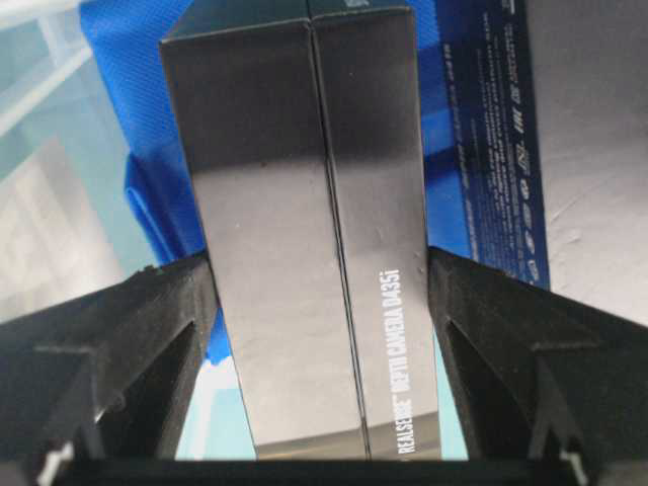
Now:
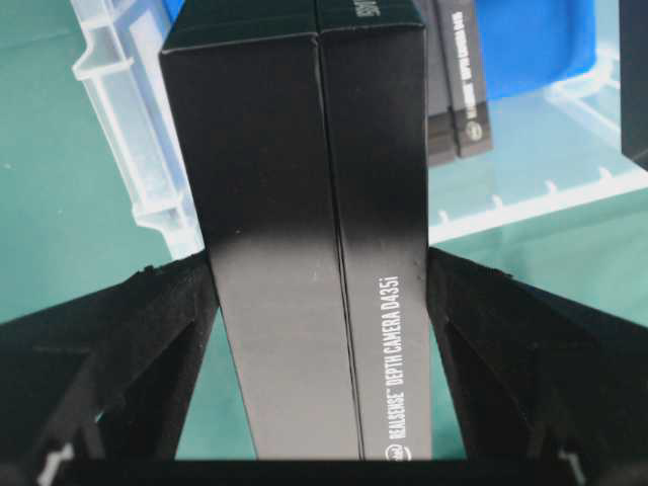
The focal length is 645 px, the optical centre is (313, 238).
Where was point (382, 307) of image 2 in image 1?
moved
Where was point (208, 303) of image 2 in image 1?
on the gripper
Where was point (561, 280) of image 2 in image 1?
out of view
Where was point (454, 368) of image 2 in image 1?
on the gripper
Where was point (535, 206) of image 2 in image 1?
out of view
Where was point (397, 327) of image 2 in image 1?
moved
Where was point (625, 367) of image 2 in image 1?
on the gripper
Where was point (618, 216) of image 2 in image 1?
out of view
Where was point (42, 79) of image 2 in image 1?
out of view
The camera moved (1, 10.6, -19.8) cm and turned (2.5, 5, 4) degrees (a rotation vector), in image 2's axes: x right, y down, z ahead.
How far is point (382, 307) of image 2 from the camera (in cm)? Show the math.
Match in image 1: it moved, so can't triangulate
Estimated depth ≈ 16.1 cm
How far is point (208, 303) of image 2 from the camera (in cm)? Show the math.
Match in image 1: it moves with the camera, so can't triangulate
Estimated depth ≈ 15.5 cm
